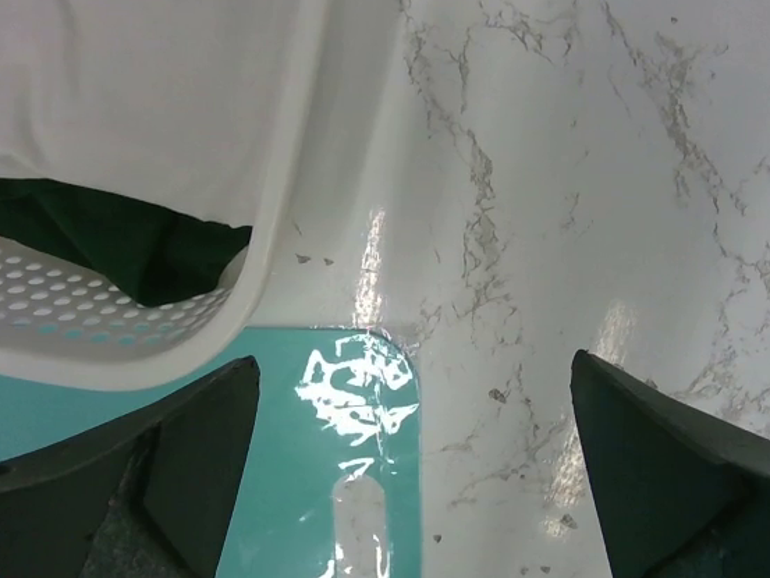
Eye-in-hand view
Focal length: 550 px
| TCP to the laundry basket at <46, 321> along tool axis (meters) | 0.063 |
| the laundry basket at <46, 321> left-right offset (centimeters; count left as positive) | 16.1 |
